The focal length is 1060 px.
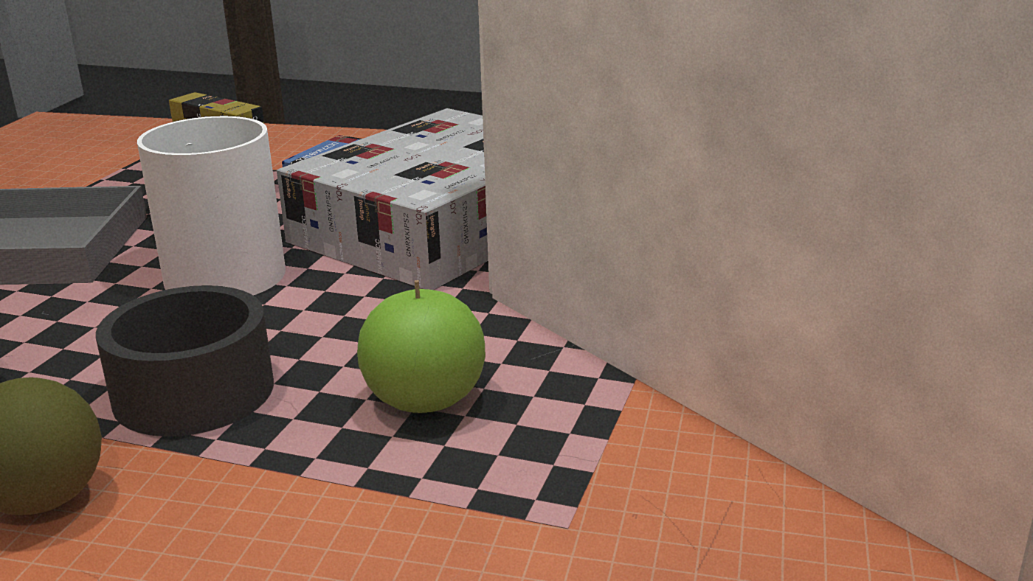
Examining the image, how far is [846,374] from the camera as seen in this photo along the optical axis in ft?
1.636

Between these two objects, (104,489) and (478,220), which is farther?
(478,220)

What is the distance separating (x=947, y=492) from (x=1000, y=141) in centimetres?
16.2

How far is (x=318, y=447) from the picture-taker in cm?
57.0

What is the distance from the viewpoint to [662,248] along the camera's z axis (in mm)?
575

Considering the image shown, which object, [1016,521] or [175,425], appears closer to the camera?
[1016,521]

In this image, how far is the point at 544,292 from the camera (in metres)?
0.676

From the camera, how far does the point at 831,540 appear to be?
19.39 inches

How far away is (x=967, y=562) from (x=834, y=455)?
7.6 cm

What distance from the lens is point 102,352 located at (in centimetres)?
57.8

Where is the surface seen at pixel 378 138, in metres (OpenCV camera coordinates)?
(-0.112, -0.124, 0.860)

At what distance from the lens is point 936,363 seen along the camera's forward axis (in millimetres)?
457

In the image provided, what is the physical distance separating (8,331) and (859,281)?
1.773 ft

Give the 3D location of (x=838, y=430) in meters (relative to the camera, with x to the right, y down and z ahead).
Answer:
(0.156, 0.068, 0.513)

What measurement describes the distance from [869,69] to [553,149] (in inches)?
8.82

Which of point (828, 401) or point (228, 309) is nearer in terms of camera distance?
point (828, 401)

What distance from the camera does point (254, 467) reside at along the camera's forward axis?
556mm
